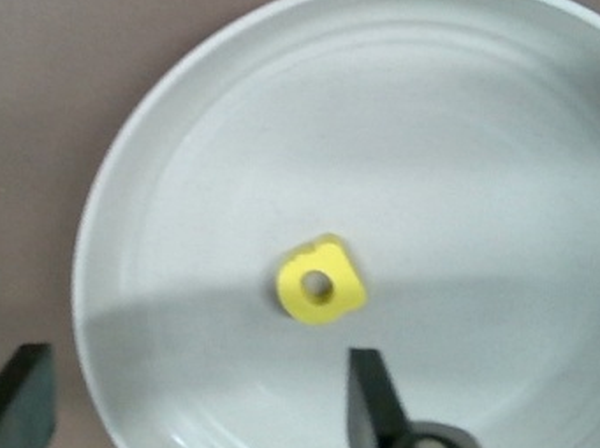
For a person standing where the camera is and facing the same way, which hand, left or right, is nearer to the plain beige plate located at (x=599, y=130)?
Right.

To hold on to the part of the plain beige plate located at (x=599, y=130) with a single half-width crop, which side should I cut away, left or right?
Left.

